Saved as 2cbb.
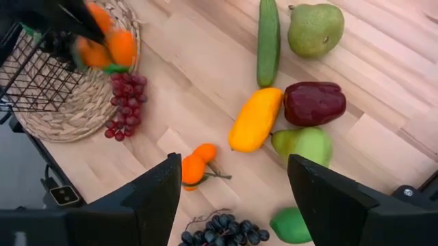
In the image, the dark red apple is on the right.
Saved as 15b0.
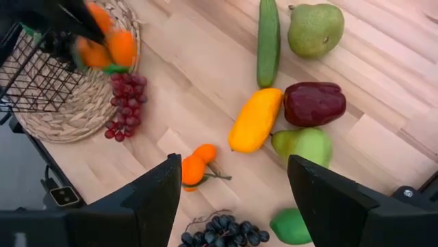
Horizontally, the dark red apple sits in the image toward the right.
